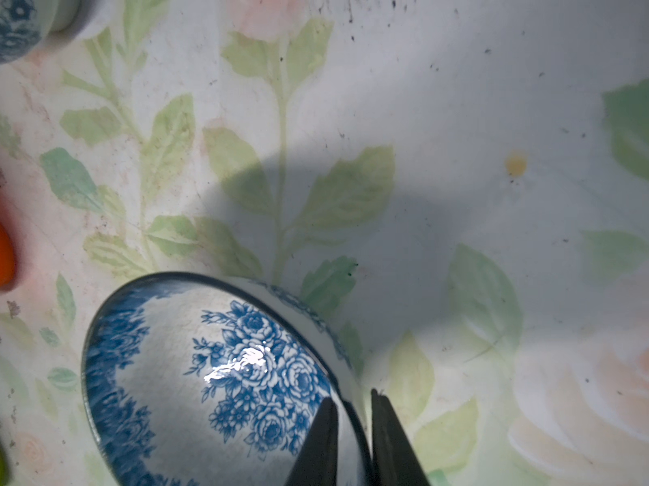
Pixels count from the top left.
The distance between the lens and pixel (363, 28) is 11.3 centimetres.
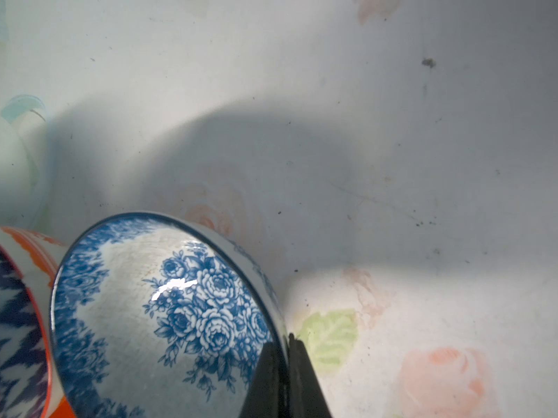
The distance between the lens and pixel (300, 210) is 13.0 centimetres.
